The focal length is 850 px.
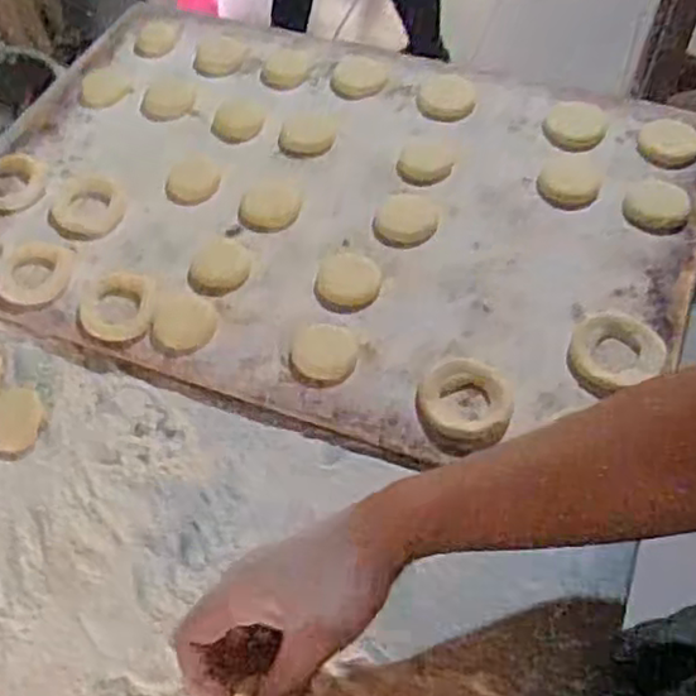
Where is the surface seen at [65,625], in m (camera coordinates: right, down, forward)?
(-0.176, 0.173, 0.512)

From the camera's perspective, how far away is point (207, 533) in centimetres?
56.0

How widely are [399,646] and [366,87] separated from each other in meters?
0.53

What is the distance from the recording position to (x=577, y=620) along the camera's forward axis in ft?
1.72

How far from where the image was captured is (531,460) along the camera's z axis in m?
0.46

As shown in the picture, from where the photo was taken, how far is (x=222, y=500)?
0.58m

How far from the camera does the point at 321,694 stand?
0.49 m

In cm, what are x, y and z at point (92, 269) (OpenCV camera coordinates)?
(-20.8, -6.4, 67.9)

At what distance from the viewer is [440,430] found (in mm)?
594

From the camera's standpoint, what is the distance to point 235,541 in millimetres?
560

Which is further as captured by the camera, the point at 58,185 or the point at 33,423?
the point at 58,185

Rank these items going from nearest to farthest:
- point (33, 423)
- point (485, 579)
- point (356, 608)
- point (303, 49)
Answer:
point (356, 608) → point (485, 579) → point (33, 423) → point (303, 49)

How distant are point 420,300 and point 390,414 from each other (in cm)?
11.3

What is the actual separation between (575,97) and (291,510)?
0.49 m

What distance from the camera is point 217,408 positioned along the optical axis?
619 mm

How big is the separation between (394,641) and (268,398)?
0.20 meters

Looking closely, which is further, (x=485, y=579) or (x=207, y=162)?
(x=207, y=162)

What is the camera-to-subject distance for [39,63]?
6.009 ft

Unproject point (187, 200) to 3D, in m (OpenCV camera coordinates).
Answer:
(-0.140, -0.129, 0.733)

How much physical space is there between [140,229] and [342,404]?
24.5 centimetres

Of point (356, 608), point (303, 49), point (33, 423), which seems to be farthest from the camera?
point (303, 49)

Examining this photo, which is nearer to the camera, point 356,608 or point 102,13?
point 356,608

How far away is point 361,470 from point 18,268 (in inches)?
12.91
